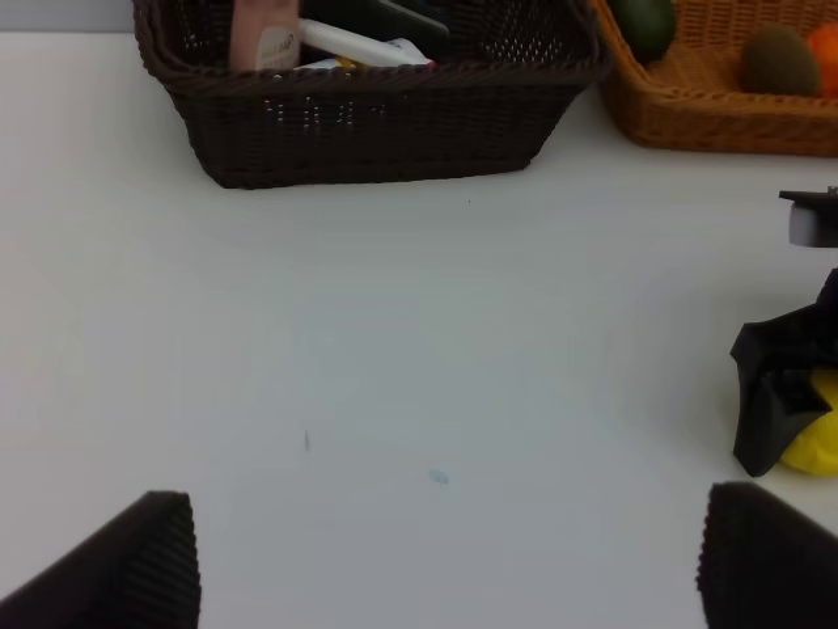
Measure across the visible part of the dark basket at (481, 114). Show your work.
Physical span ~ 25.5 cm
Edges: (170, 94), (576, 94)
Span in pixels = 576 - 170 = 406 px
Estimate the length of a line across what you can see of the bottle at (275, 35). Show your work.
Physical span ~ 4.4 cm
Edges: (231, 35), (299, 35)
Span in pixels = 299 - 231 = 68 px
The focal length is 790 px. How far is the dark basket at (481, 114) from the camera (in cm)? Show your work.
Depth = focal length * physical span / span in pixels = 790 * 25.5 / 406 = 49.6 cm
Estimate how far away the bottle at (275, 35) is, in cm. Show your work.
Depth = focal length * physical span / span in pixels = 790 * 4.4 / 68 = 51.1 cm
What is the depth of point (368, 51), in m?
0.536
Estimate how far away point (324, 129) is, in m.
0.498
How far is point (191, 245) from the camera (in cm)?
49.6
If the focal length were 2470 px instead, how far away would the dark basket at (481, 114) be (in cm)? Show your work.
Depth = focal length * physical span / span in pixels = 2470 * 25.5 / 406 = 155.1 cm
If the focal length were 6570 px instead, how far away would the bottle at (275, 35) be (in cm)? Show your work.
Depth = focal length * physical span / span in pixels = 6570 * 4.4 / 68 = 425.1 cm
